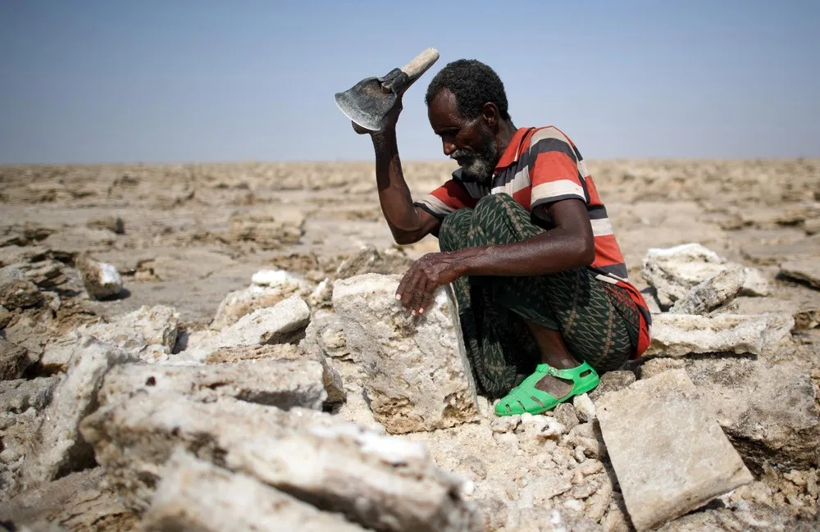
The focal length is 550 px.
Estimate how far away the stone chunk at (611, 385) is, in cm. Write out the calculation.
Edges: (588, 395), (635, 373)
Physical size ~ 24.1 cm
Size in pixels = sqrt((635 - 588)**2 + (395 - 373)**2) = 52 px
Depth = focal length * physical size / size in pixels = 550 * 24.1 / 52 = 254.9 cm
